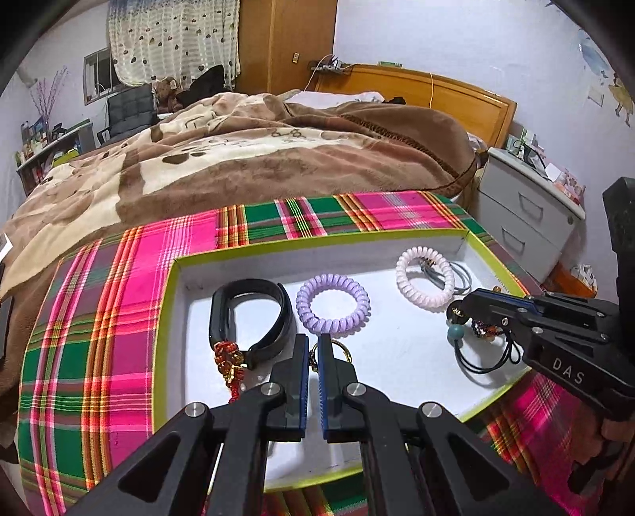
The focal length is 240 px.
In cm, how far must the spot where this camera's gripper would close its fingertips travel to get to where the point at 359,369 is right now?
4.1

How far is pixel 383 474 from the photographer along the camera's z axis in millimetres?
41

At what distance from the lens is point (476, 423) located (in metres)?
0.12

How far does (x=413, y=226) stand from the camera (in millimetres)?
273

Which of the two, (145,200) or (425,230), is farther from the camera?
(145,200)

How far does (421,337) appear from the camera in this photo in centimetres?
16.6

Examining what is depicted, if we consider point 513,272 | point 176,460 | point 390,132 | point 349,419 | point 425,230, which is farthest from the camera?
point 390,132

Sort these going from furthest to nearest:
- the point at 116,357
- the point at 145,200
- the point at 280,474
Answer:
the point at 145,200
the point at 116,357
the point at 280,474

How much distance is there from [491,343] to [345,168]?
479 mm

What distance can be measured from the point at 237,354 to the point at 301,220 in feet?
0.57

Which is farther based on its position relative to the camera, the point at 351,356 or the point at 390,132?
the point at 390,132

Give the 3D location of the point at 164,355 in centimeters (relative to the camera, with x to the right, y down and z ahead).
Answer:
(-8.6, 4.4, 11.6)

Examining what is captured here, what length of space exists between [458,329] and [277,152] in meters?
0.59

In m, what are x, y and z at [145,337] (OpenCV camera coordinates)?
(-0.127, 0.045, 0.147)

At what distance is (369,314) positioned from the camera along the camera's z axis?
0.582ft

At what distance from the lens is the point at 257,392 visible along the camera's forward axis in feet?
0.24

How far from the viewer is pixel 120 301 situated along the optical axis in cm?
16.4

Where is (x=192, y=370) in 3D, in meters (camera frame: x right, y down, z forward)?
(-0.079, 0.060, 0.136)

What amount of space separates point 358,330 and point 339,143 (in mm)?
699

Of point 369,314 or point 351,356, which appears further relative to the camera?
point 369,314

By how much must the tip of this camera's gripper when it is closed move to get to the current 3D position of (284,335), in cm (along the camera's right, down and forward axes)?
(-1.9, 0.2, 2.0)

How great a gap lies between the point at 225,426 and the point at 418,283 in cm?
19.0

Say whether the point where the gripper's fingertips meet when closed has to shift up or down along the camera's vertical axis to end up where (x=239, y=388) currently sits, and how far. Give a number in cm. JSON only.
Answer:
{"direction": "down", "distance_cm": 2.8}

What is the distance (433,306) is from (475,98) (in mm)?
1250

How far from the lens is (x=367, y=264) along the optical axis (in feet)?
0.69

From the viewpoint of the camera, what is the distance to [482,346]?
0.524 feet

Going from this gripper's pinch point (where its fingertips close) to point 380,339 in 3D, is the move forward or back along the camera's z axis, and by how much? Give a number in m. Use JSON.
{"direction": "forward", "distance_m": 0.033}
